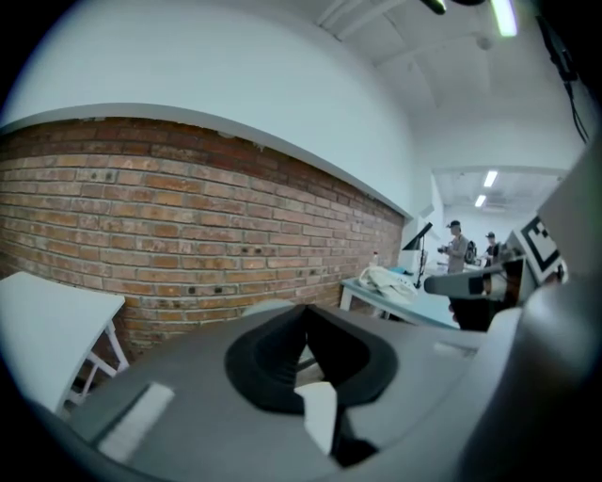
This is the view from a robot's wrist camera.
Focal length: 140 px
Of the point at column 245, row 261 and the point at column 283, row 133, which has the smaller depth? Should be the point at column 283, row 133.
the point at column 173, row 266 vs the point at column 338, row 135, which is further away Looks like the point at column 338, row 135.
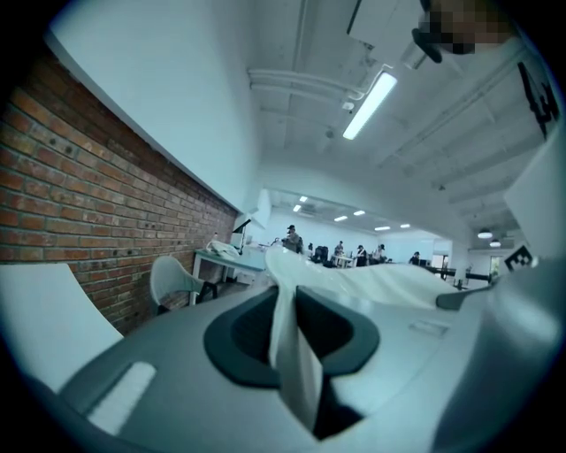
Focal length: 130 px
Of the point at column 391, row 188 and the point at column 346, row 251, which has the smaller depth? Should be the point at column 391, row 188.
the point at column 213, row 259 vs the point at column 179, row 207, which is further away Looks like the point at column 213, row 259.
